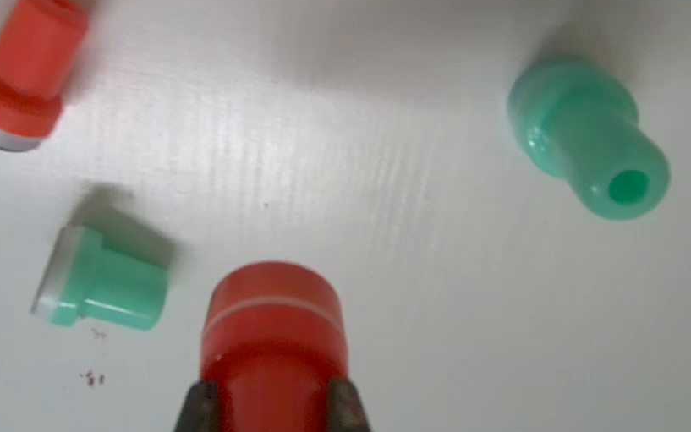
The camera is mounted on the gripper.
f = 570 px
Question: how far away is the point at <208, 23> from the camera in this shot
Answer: 13.9 centimetres

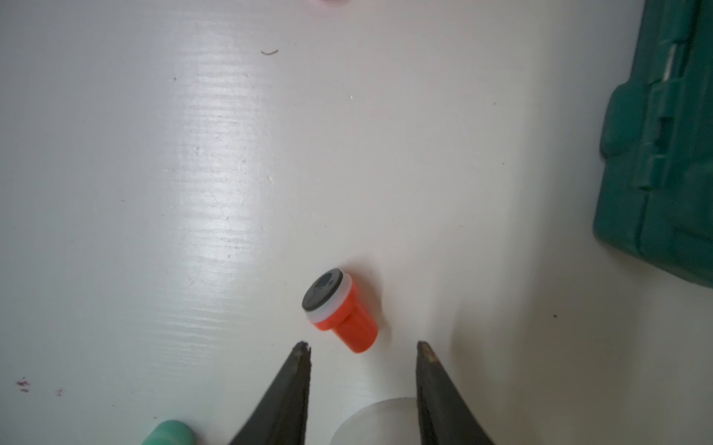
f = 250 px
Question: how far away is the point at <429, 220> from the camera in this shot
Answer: 12.6 centimetres

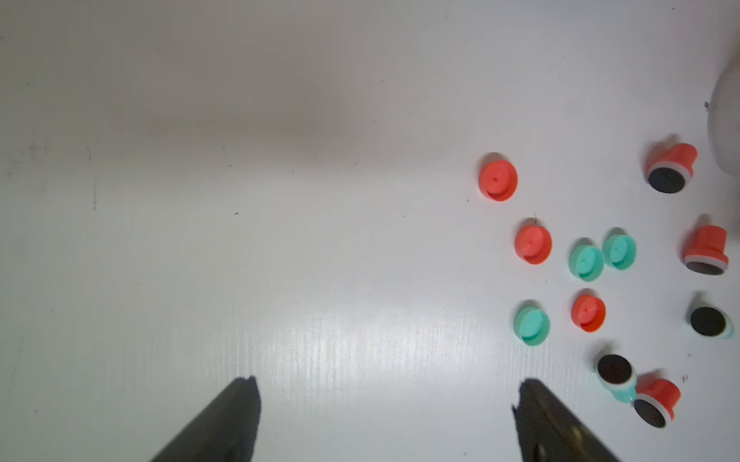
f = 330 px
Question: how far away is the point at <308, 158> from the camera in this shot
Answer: 20.0 centimetres

